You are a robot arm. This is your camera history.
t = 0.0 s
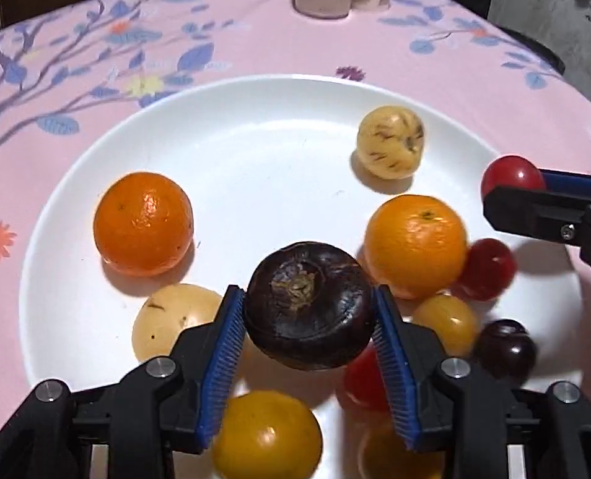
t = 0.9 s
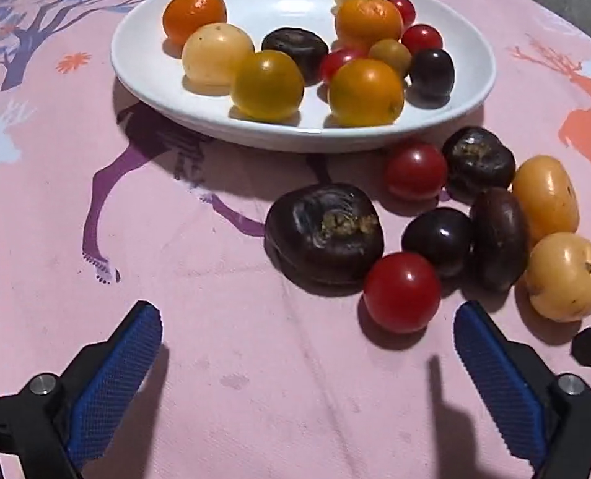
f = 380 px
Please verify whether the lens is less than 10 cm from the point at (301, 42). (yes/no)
no
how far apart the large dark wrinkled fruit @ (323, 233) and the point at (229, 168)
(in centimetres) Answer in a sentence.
I get 7.0 cm.
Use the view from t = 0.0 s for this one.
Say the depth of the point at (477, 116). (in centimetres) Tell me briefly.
28.2 cm or so.
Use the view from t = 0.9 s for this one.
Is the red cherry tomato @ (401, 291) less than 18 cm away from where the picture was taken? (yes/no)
yes
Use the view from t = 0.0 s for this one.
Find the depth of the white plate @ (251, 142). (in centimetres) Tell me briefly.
Roughly 22.3 cm.
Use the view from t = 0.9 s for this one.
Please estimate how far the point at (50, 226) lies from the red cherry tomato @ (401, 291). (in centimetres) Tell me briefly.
About 16.2 cm.
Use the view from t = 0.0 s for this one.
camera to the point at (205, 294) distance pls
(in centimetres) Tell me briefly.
About 13.4 cm.
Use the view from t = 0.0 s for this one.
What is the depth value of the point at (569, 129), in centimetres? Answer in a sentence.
I'd say 27.9 cm.
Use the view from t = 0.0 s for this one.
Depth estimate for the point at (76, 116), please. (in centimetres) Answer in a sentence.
The depth is 24.8 cm.
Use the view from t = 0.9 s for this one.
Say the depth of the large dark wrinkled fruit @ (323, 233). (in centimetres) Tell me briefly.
Roughly 14.1 cm from the viewpoint.
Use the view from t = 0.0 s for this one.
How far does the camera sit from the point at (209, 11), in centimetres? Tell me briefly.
Around 36.7 cm.
